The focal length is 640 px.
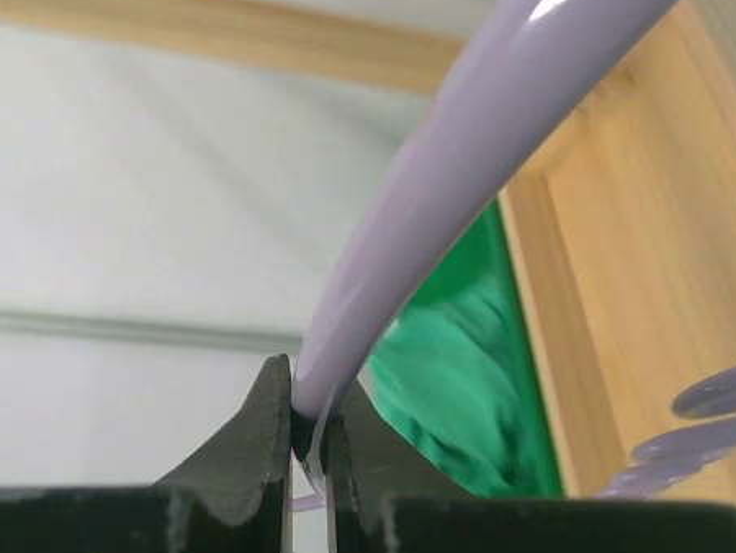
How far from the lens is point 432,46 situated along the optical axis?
1.591ft

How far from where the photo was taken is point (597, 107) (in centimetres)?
55.1

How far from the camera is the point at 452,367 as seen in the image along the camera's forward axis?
566 millimetres

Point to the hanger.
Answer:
(476, 123)

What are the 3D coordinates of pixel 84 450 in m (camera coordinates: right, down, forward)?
(-0.417, 0.256, 0.897)

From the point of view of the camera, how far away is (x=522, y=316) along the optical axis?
1.831ft

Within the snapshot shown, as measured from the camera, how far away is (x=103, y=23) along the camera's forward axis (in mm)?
434

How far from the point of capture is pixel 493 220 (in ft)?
2.02

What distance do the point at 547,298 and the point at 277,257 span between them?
1.506 feet

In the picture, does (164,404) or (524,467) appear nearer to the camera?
(524,467)

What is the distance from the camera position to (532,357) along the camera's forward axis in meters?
0.54

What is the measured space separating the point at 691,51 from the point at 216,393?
0.82 m

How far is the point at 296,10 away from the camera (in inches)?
17.83

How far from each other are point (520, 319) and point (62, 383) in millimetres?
724

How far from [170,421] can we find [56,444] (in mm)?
168

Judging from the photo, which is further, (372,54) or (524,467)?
(524,467)

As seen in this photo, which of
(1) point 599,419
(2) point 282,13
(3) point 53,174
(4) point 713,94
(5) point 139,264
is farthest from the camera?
(5) point 139,264

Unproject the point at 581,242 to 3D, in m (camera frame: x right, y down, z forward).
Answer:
(0.184, -0.028, 0.572)
